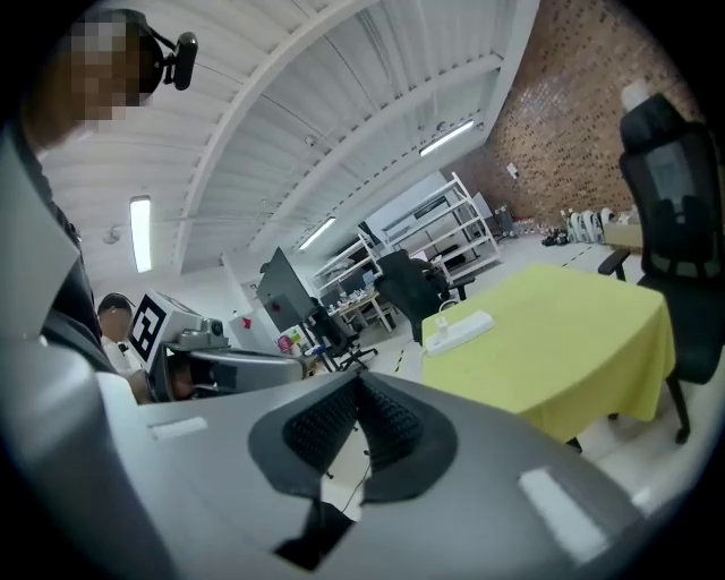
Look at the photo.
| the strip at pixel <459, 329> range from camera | 19.2 in. |
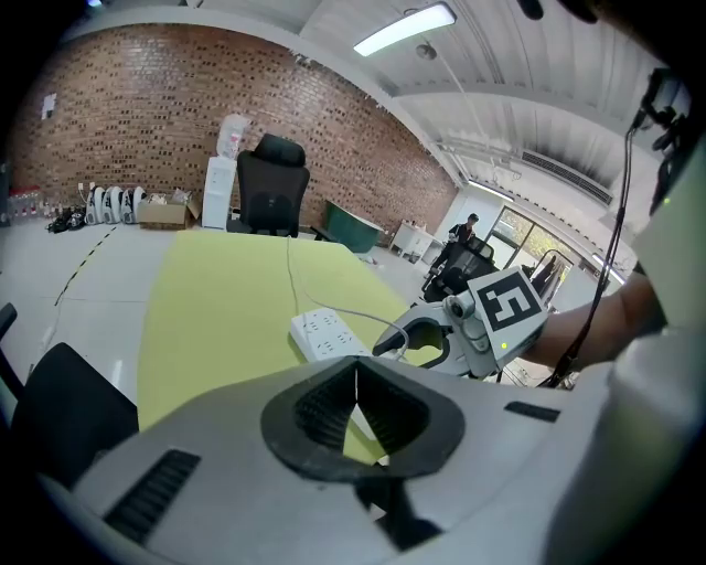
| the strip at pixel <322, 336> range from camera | 10.2 in. |
